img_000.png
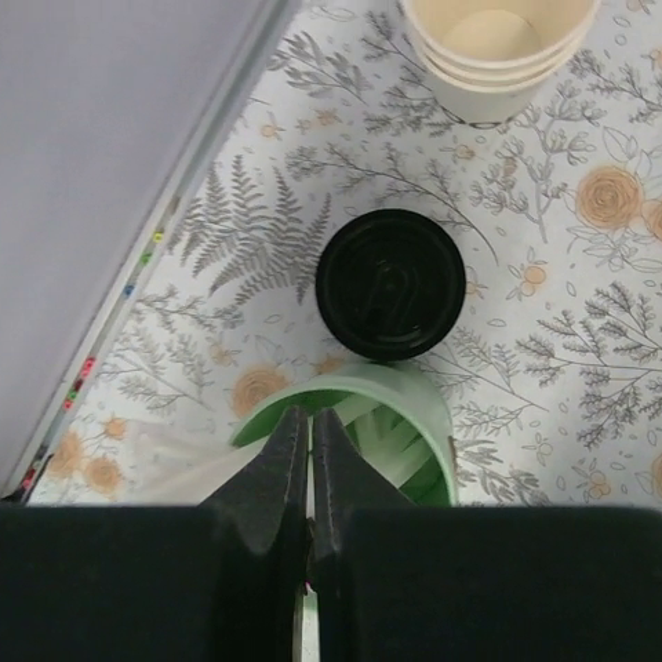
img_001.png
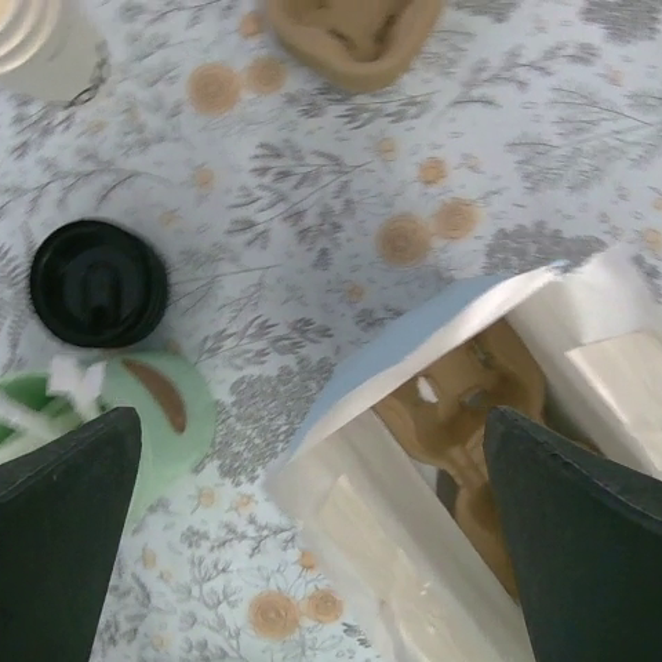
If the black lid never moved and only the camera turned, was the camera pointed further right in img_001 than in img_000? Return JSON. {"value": "yes"}
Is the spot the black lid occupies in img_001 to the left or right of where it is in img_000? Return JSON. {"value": "left"}
